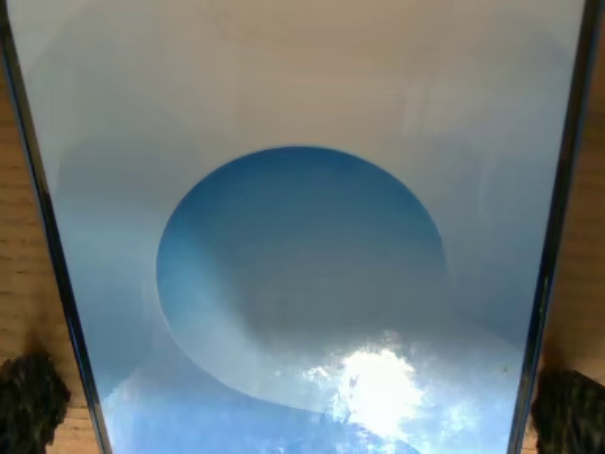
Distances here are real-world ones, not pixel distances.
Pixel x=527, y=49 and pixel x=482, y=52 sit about 6 mm from each other.
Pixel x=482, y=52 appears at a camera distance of 63 mm.
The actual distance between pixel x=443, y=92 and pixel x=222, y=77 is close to 28 mm.
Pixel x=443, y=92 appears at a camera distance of 65 mm.
